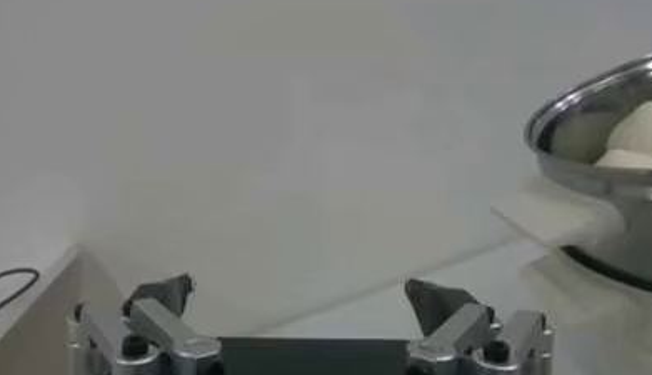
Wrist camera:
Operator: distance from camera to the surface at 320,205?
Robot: Approx. 70.4 cm
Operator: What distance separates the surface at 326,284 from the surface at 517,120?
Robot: Approx. 31.7 cm
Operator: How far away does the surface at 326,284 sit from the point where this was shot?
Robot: Approx. 72.8 cm
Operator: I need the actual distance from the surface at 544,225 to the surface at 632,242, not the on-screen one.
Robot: Approx. 4.6 cm
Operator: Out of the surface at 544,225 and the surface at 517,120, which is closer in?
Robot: The surface at 544,225
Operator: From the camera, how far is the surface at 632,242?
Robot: Approx. 32.7 cm
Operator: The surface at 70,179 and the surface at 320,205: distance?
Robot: Approx. 32.2 cm
